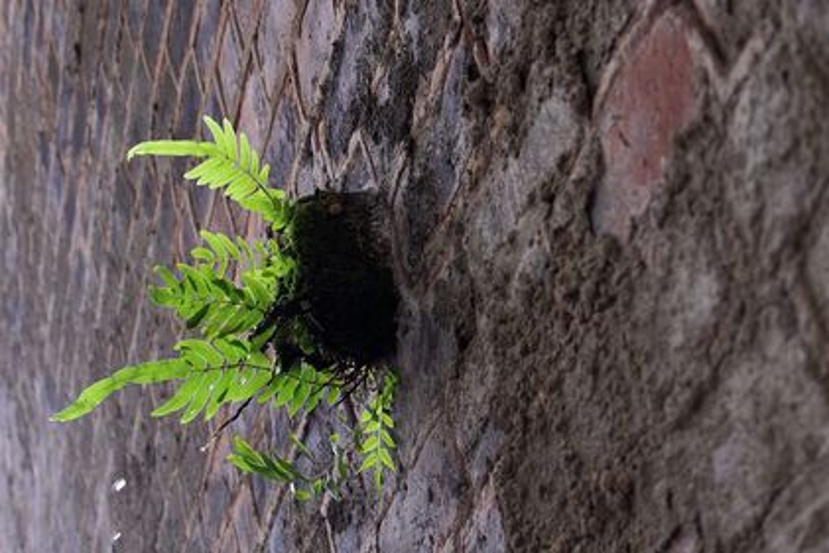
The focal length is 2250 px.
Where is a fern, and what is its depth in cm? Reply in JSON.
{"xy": [245, 331], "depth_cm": 165.1}
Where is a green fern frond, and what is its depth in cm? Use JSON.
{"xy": [227, 170], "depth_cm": 164.4}
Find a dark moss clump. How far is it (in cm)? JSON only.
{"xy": [337, 284], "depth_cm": 161.1}
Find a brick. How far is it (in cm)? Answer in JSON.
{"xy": [642, 121], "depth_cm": 124.7}
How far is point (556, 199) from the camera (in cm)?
133.6
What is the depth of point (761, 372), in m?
1.15
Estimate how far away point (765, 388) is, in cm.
115.2
